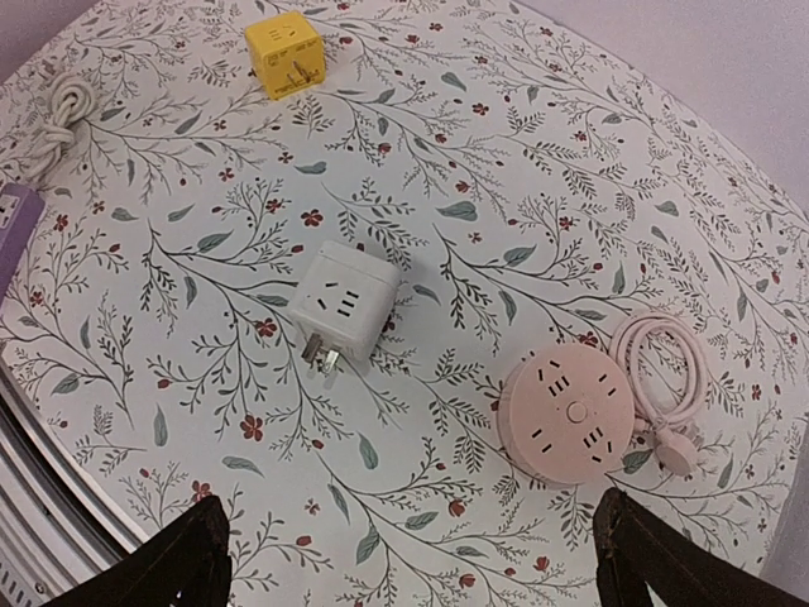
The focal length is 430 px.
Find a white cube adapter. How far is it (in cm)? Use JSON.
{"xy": [341, 306], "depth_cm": 25.8}
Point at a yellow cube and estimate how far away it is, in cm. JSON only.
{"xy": [285, 43], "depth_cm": 32.8}
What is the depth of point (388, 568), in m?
0.26
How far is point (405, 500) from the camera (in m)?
0.28
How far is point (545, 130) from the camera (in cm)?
39.4
